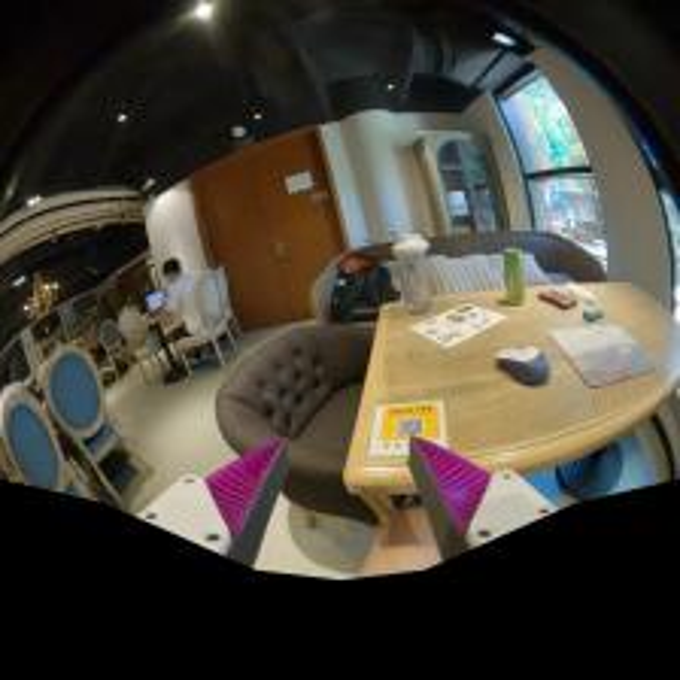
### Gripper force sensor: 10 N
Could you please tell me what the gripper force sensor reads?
The gripper force sensor reads 10 N.

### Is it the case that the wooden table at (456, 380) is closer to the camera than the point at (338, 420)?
Yes

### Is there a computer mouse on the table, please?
Yes, there is.

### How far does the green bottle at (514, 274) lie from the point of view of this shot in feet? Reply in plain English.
1.9ft from the camera.

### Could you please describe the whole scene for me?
This is an indoor seating area, much like a café, with a light wooden table in front of the gripper holding a computer mouse, a patterned mat, printed cards, a clear container and a green cylindrical item. A dark tufted armchair and a dark sofa stand by the table, while blue-backed chairs and a seated person can be seen to the left. There is a brown wooden door at the back and windows on the right.

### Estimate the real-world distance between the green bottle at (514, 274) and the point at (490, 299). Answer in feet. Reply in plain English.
About 0.4ft apart.

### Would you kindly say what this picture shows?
It shows a fisheye view of a café-like room, with a two-jawed gripper in front of a wooden table and a dark armchair.

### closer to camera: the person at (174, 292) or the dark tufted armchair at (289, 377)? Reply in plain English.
The dark tufted armchair is closest.

